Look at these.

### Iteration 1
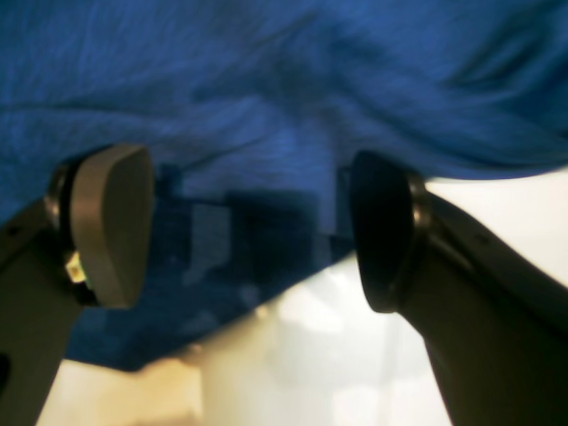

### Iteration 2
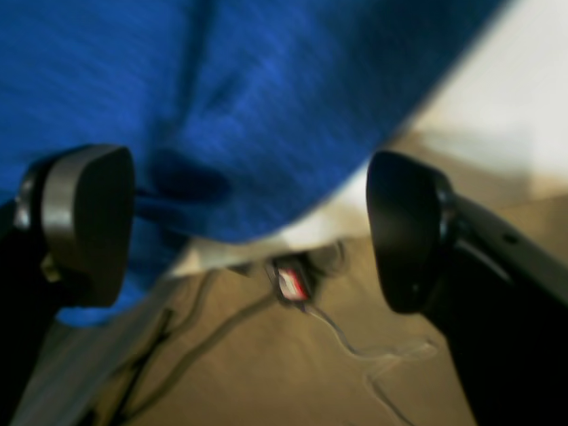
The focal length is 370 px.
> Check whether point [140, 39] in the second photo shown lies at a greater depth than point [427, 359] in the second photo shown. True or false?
false
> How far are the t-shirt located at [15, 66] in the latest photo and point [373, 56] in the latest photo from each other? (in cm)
14.2 cm
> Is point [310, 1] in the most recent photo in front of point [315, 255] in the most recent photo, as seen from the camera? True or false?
true
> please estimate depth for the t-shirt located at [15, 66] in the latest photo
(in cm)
14.3 cm
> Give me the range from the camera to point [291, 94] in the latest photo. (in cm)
12.3 cm
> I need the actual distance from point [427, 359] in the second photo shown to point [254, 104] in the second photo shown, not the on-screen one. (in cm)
108.9 cm
